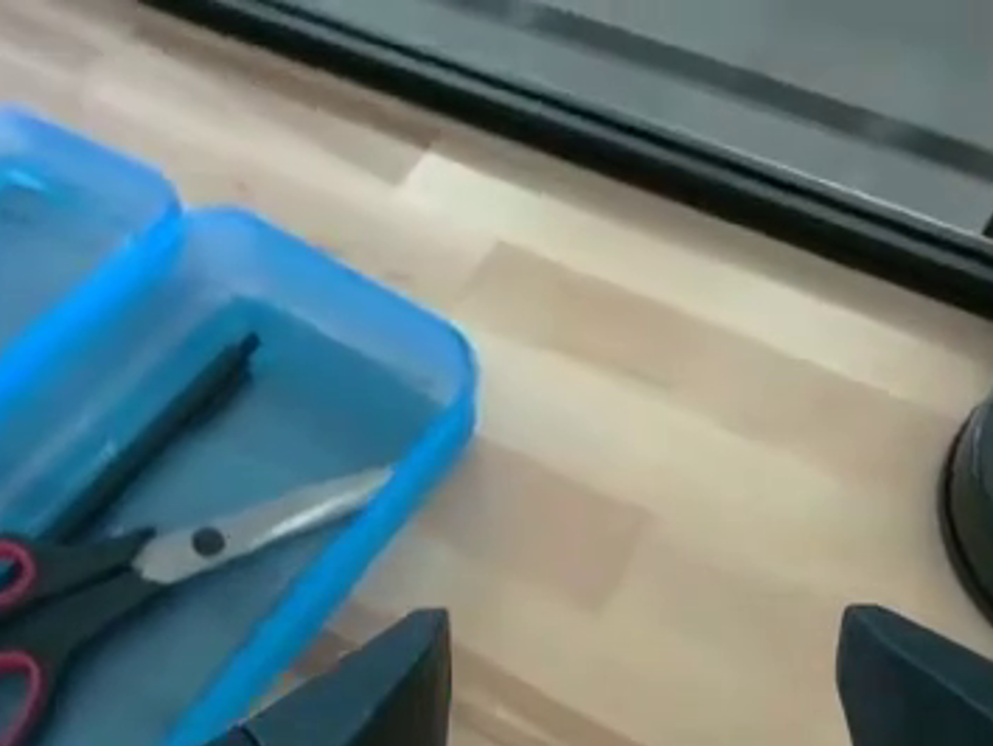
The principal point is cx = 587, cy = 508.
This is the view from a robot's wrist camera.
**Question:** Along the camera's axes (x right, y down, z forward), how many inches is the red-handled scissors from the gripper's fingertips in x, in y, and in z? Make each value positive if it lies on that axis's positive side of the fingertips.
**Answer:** (-7.3, 0.9, 6.8)

